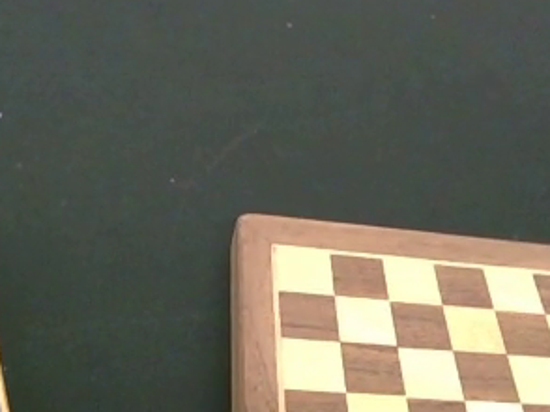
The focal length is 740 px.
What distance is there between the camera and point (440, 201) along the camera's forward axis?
19.44 inches

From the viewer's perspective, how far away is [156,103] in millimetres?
511

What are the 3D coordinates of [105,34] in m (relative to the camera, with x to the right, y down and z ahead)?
(-0.126, -0.126, 0.558)

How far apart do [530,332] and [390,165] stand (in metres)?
0.160

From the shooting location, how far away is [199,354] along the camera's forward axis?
0.377 metres

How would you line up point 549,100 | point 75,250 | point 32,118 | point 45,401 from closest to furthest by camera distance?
point 45,401
point 75,250
point 32,118
point 549,100

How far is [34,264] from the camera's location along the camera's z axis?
397 millimetres

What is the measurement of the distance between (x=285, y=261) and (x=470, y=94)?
26.6 centimetres

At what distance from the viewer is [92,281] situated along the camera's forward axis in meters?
0.396

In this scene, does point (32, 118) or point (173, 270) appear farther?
point (32, 118)

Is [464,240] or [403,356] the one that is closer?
[403,356]

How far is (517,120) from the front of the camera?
577mm

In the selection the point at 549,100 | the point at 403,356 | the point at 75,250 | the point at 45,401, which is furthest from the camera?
the point at 549,100

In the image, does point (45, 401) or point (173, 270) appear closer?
point (45, 401)

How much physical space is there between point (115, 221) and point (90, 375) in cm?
10.4

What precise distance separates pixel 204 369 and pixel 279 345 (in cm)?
4.2

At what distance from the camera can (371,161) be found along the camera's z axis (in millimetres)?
509

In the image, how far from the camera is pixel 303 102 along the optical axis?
54.3 cm

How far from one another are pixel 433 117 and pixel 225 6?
0.193 meters

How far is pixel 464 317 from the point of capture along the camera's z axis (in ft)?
1.301

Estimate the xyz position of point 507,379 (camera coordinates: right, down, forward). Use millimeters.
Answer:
(120, 89, 372)

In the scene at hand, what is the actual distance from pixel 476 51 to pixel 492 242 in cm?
24.9

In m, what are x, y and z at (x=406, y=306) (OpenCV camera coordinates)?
(0.071, 0.054, 0.394)
